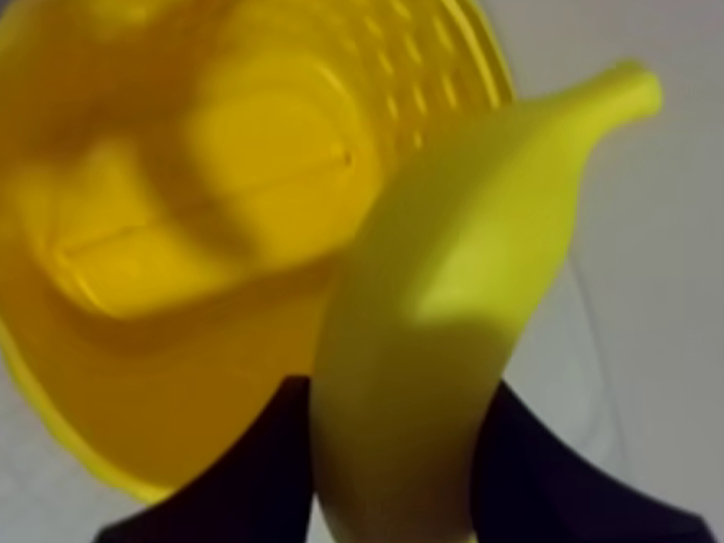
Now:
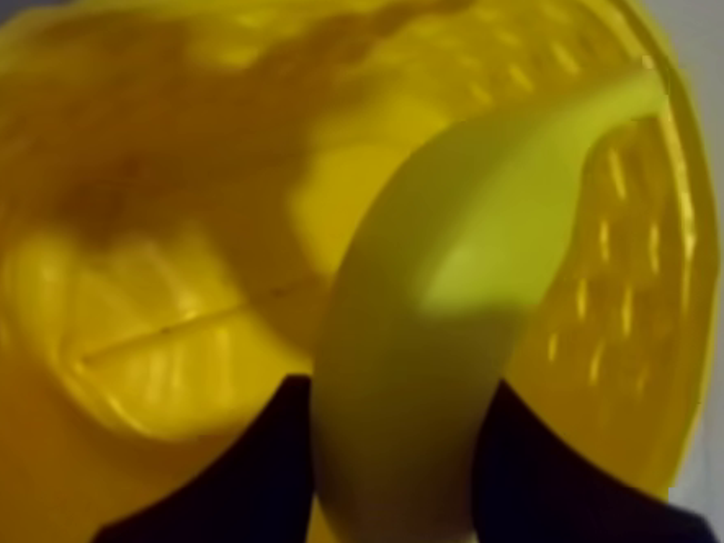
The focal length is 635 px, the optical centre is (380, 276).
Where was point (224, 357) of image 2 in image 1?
[166, 251]
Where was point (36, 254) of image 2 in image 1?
[31, 174]
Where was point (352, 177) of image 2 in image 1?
[254, 118]
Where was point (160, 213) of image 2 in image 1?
[118, 146]
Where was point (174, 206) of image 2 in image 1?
[127, 141]
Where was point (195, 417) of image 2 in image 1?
[145, 299]
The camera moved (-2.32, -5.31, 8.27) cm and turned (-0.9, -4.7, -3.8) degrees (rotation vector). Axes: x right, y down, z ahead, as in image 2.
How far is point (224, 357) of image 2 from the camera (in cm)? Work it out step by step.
Same point in image 1: (166, 251)
Lens distortion: too large to triangulate
Estimated depth ≈ 22.8 cm
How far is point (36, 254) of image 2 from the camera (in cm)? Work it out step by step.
Same point in image 1: (31, 174)
Lens distortion: too large to triangulate
Estimated depth ≈ 18.3 cm
